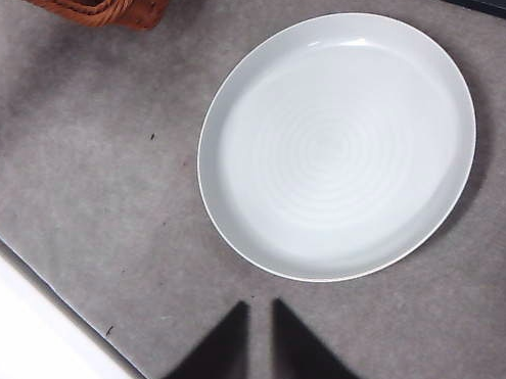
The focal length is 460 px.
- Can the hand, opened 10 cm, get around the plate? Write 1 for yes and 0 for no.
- 0
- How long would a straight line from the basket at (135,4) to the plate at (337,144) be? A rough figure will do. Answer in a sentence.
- From the basket at (135,4) to the plate at (337,144) it is 20 cm.
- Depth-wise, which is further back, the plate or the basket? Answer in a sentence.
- Measured from the camera, the farther of the plate and the basket is the basket.
